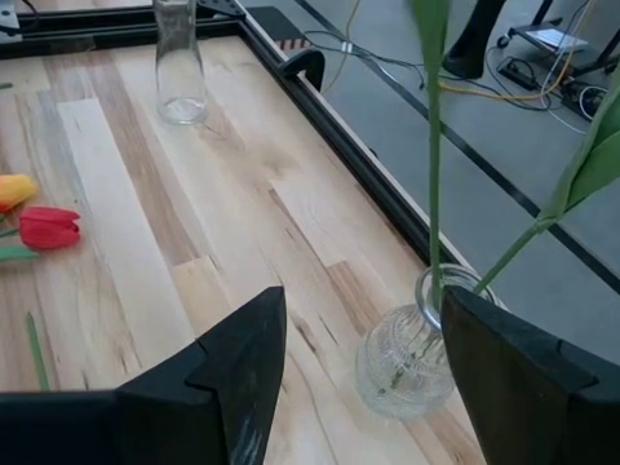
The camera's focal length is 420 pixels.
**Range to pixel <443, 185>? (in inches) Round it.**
72 in.

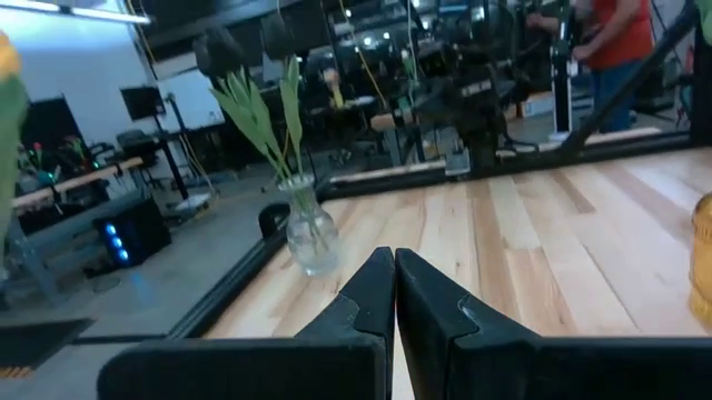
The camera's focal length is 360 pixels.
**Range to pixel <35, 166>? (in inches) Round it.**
116 in.

